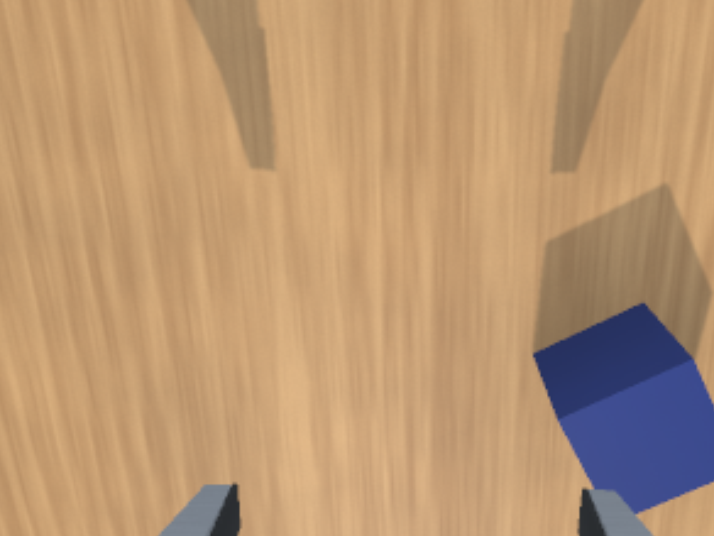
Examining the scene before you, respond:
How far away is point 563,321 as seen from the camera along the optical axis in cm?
19.8

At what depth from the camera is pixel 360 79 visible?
0.180m

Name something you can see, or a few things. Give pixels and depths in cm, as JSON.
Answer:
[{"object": "block", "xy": [636, 409], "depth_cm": 16.4}]

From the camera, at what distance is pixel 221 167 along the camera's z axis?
0.629 feet

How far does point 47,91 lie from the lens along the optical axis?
7.44 inches

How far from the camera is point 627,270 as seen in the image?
19.1 centimetres

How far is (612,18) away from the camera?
0.550 feet

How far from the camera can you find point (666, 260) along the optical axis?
18.8 centimetres
